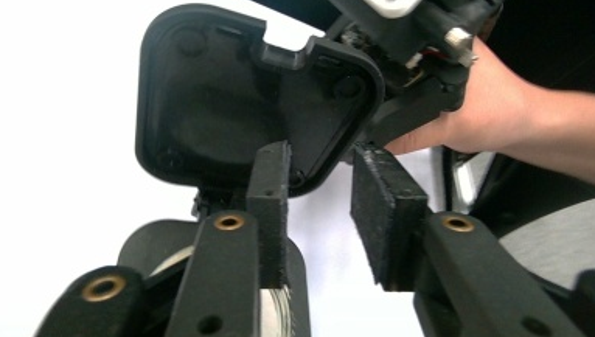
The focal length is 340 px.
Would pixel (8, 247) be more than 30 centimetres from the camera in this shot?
no
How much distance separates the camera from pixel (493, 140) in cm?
roughly 20.3 centimetres
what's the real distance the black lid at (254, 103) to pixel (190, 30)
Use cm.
roughly 2.9 centimetres
